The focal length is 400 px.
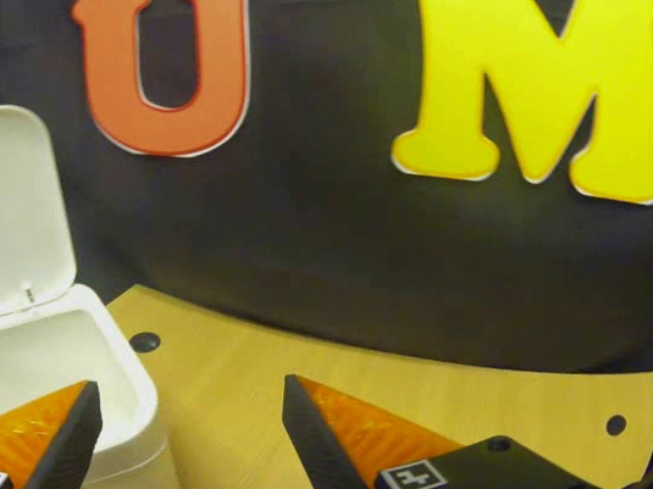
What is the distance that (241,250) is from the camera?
543mm

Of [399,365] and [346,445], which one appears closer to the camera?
[346,445]

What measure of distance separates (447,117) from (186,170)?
348 mm

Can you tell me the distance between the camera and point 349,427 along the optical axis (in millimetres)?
116

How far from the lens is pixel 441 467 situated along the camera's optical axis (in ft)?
0.274

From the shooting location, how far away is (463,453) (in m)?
0.090

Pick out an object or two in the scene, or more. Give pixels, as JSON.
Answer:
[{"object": "open bin", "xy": [10, 371]}]

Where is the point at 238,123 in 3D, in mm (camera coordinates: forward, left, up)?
(451, 102, 169)

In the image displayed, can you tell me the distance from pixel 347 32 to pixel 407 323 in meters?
0.417

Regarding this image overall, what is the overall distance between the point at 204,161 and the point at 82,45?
0.288 m

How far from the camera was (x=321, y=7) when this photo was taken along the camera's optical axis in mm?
355

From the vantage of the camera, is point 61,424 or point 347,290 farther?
point 347,290

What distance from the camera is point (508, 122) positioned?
37.8 cm

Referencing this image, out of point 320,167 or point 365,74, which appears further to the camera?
point 320,167

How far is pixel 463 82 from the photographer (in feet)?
1.214

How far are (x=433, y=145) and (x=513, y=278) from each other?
20.9cm

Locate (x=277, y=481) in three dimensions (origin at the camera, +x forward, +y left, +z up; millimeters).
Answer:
(392, 28, -324)

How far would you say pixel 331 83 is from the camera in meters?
0.395
